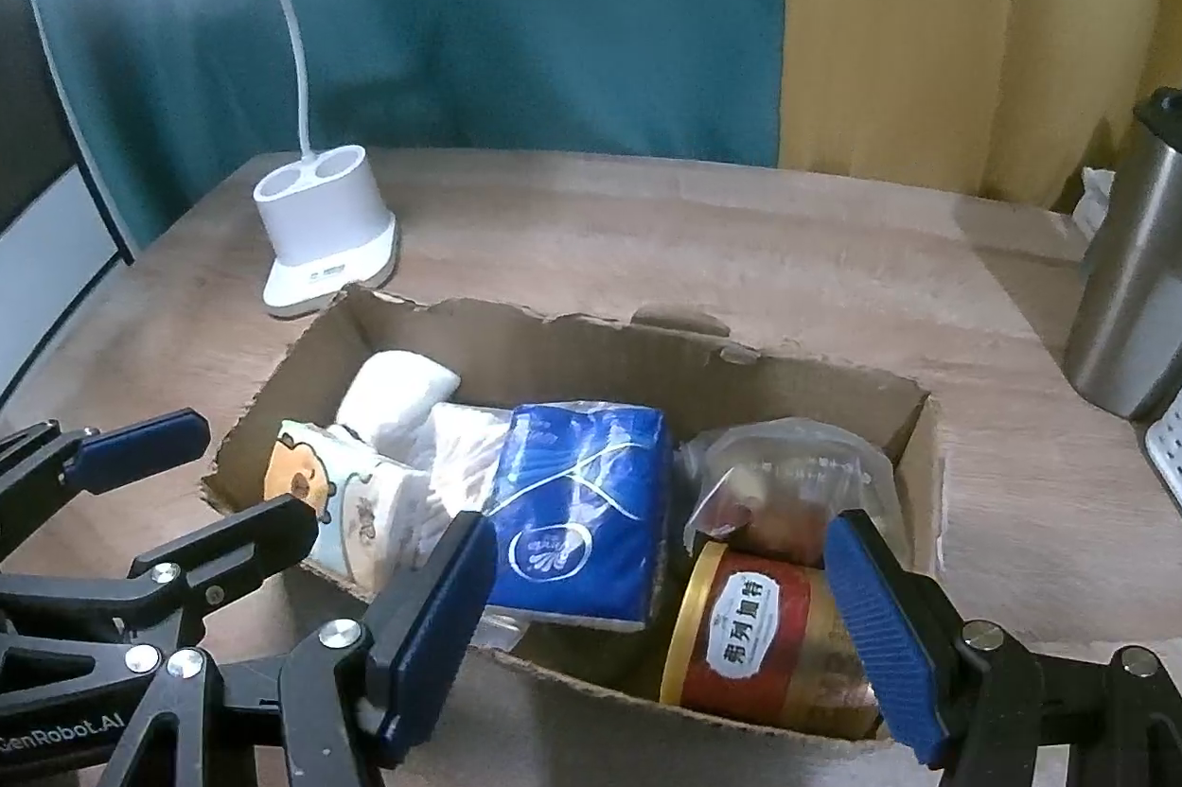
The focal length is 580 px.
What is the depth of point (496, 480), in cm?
18.6
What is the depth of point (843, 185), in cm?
42.1
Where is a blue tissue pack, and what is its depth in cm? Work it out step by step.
Pixel: (575, 510)
Opposite edges: (487, 506), (664, 520)
Size in pixels = √((664 − 487)² + (520 − 506)²) = 178 px
True size ≈ 5.7 cm
Depth = focal length × true size / size in pixels = 580 × 5.7 / 178 = 18.6 cm
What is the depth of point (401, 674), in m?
0.067
